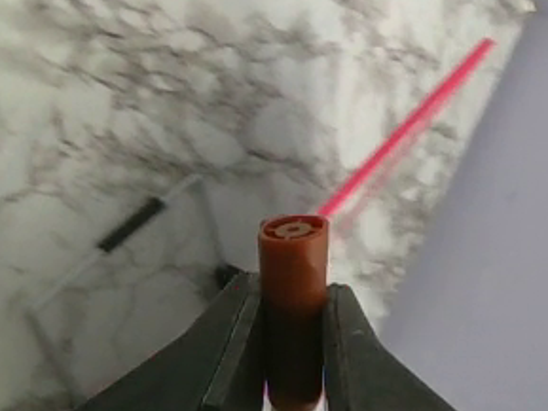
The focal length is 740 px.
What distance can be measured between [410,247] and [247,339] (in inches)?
31.96

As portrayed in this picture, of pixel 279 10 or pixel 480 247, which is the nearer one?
pixel 279 10

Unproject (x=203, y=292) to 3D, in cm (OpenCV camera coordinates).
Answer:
(-5.5, 6.9, 59.0)

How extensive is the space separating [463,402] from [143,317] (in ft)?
1.580

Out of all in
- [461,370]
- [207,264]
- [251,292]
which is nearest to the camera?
[251,292]

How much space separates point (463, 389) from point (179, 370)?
83.5cm

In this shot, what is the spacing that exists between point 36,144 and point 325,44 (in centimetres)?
27.7

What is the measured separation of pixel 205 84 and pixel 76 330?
184mm

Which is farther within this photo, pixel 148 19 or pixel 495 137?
pixel 495 137

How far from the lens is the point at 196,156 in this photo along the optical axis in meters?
0.529

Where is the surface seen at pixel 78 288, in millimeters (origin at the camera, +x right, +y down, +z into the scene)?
(-123, 53, 480)

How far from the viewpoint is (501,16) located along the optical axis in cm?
89.6

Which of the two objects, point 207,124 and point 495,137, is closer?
point 207,124

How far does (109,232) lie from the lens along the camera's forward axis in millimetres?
484

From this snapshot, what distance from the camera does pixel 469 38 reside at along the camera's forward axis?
840 mm

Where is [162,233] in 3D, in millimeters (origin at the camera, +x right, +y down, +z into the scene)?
(-78, 20, 526)

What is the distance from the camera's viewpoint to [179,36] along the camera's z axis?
476 millimetres

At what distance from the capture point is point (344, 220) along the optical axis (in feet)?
2.426

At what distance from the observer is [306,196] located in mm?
664

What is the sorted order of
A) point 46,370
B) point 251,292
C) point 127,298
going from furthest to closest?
point 127,298 → point 46,370 → point 251,292

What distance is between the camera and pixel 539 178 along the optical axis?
91.6 cm

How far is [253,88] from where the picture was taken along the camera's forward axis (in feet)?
1.812

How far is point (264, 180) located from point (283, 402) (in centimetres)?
46.3
